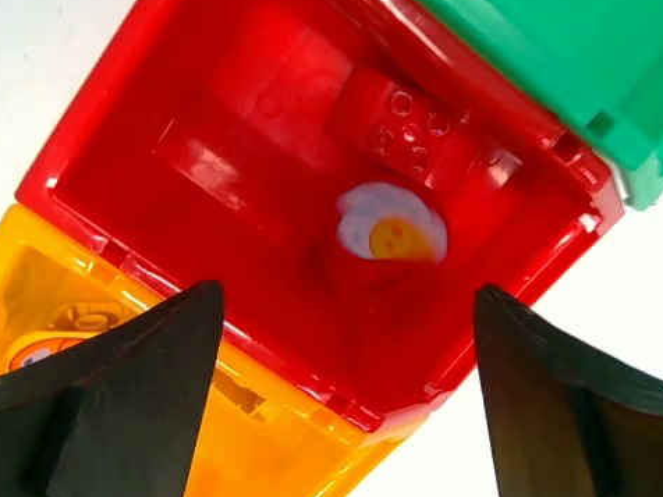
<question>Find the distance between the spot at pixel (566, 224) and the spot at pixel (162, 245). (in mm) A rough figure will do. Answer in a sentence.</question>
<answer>A straight line from the spot at pixel (566, 224) to the spot at pixel (162, 245) would be 146 mm long.</answer>
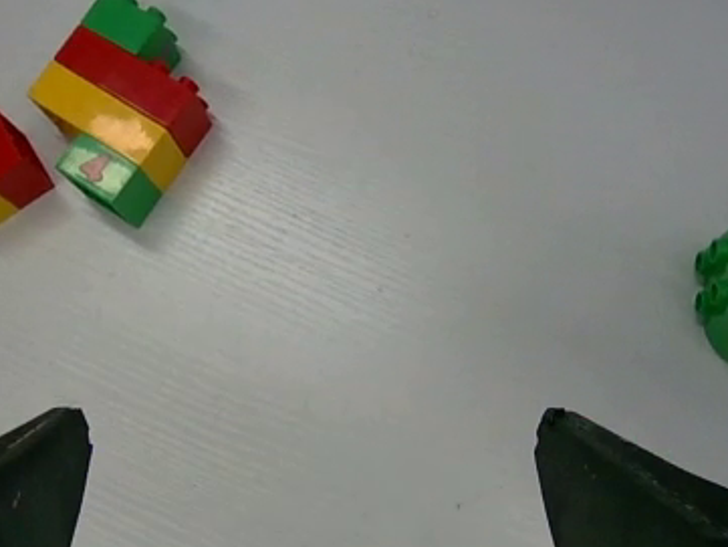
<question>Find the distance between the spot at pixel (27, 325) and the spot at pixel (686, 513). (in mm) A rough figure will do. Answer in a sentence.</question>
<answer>A straight line from the spot at pixel (27, 325) to the spot at pixel (686, 513) would be 301 mm long.</answer>
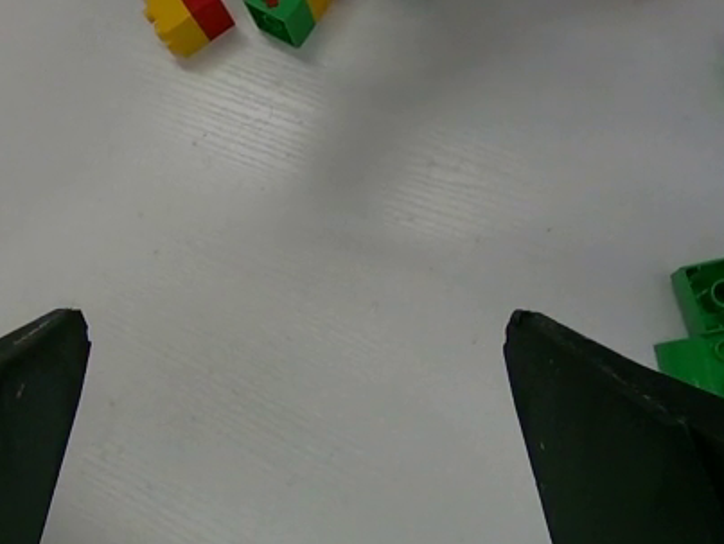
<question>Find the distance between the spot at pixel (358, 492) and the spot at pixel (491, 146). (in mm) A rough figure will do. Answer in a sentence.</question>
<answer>A straight line from the spot at pixel (358, 492) to the spot at pixel (491, 146) would be 191 mm long.</answer>
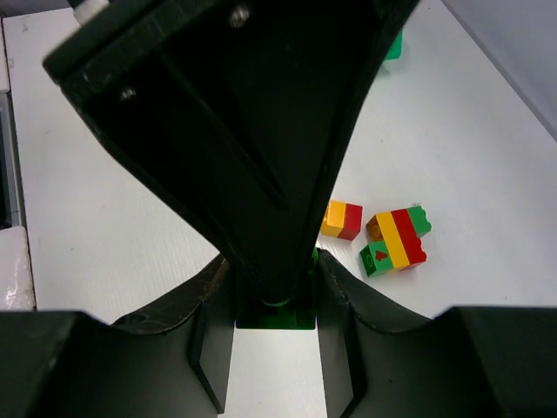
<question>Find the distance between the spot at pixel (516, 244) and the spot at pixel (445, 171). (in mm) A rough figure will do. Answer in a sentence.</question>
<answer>A straight line from the spot at pixel (516, 244) to the spot at pixel (445, 171) would be 122 mm long.</answer>
